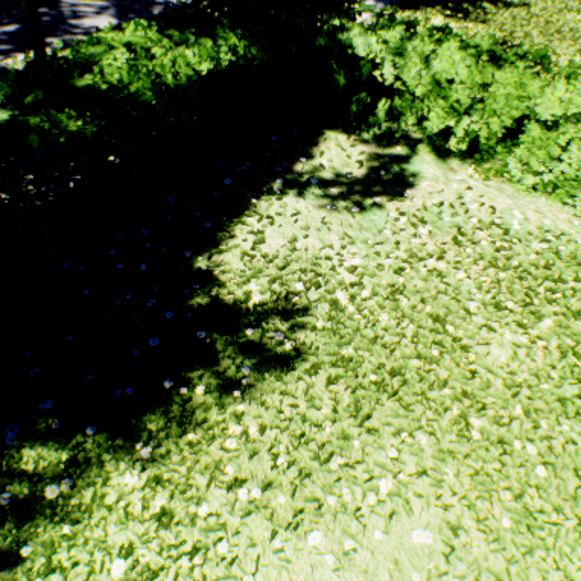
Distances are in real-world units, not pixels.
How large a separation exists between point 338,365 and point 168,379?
4.82 ft

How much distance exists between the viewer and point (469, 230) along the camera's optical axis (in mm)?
5803

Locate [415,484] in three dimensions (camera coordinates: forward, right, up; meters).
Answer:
(3.84, 0.93, -1.40)

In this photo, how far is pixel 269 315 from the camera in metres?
4.83

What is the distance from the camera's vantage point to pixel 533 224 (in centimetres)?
595

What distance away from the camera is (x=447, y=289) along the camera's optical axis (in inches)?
203

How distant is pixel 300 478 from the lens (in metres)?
3.80

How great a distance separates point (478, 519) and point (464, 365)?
127cm

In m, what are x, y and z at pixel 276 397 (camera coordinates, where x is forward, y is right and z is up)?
(4.27, -0.12, -0.87)

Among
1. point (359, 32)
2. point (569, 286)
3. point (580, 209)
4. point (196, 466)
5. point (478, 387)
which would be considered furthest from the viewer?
point (359, 32)

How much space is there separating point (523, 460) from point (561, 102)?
13.5 ft

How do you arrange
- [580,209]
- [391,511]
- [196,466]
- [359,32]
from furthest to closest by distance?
[359,32]
[580,209]
[196,466]
[391,511]

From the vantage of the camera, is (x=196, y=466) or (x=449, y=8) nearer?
(x=196, y=466)

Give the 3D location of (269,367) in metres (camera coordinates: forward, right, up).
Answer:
(4.41, -0.18, -0.64)

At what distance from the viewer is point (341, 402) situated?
423cm

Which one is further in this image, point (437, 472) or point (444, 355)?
point (444, 355)

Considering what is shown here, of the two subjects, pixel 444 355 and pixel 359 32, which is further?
pixel 359 32

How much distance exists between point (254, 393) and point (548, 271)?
3.47m

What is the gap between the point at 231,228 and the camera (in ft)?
18.4

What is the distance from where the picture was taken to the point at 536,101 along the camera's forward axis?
5560 mm

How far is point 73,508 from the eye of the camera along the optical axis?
3.67m

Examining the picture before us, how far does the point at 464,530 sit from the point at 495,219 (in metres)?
3.57

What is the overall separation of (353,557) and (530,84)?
17.2ft
